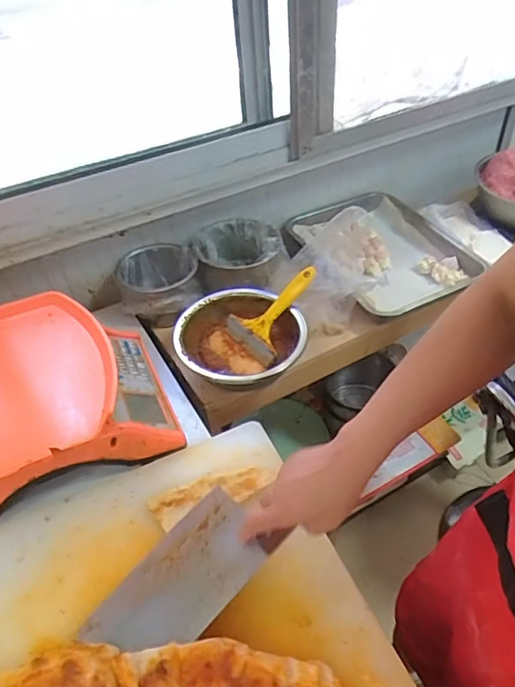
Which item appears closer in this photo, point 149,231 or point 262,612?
point 262,612

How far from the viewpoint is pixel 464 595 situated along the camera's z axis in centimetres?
48.9

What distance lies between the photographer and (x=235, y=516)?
55.7 centimetres

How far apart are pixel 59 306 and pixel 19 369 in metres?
0.107

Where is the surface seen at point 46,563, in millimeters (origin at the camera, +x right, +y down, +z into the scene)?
(-234, 244, 580)

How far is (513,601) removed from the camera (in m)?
0.370

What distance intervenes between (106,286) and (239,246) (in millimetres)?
249

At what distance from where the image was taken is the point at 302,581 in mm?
550

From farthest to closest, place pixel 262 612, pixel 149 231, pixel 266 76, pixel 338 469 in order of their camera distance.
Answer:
pixel 149 231 > pixel 266 76 > pixel 262 612 > pixel 338 469

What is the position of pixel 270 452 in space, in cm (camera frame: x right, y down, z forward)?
(1.8, 14.1, 66.5)

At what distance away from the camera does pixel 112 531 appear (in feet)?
1.996

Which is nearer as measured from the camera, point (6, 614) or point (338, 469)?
point (338, 469)

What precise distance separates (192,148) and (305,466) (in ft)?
1.817

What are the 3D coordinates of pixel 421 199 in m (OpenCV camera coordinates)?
(0.362, -0.315, 1.154)

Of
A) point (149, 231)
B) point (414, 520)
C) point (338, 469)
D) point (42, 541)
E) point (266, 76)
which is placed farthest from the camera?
point (414, 520)

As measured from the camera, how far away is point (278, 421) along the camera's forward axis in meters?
1.139

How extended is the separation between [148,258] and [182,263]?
0.059m

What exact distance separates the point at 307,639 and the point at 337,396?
2.140 feet

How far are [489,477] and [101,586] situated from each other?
1.175 meters

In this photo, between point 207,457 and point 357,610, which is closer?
point 357,610

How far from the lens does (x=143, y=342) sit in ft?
2.689

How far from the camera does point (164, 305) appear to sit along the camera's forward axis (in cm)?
85.7

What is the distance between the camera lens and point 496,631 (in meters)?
0.416
